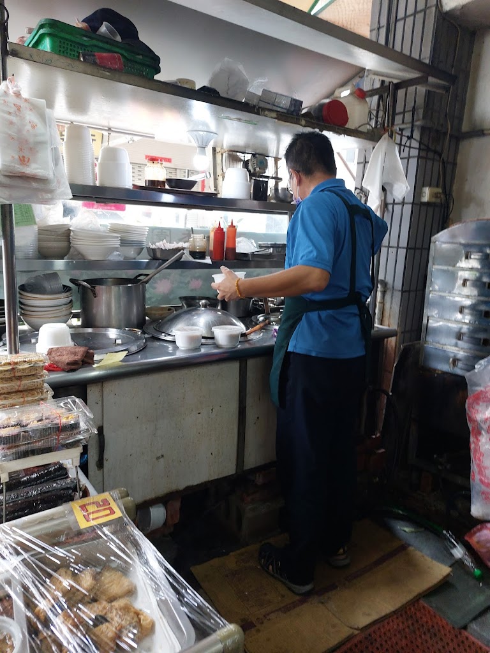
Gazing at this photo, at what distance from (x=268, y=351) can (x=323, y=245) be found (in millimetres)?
782

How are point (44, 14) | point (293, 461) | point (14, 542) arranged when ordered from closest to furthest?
point (14, 542)
point (293, 461)
point (44, 14)

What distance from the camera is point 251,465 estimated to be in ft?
8.33

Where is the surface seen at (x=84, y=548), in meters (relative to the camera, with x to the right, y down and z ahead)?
(-0.36, 0.49, 0.97)

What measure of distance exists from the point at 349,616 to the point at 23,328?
224 cm

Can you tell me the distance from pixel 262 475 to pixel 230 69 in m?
2.28

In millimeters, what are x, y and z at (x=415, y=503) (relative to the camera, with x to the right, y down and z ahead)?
(1140, 1187, 2924)

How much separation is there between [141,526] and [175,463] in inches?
14.0

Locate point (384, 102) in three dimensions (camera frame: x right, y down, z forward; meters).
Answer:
(0.99, -1.59, 3.10)

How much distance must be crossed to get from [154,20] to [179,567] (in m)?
3.21

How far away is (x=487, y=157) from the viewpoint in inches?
122

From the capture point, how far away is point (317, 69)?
3.41 m

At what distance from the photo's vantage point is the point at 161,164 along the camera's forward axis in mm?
2484

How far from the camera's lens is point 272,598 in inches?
82.4

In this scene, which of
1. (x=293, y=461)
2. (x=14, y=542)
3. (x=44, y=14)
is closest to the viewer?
(x=14, y=542)

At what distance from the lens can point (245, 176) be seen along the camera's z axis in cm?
283

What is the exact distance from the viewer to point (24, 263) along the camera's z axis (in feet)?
6.82

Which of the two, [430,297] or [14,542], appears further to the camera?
[430,297]

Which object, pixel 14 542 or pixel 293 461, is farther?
pixel 293 461

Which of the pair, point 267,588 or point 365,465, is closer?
point 267,588

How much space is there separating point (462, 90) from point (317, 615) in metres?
3.47

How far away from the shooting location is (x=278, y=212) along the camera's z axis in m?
3.43

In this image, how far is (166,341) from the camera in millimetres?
2398
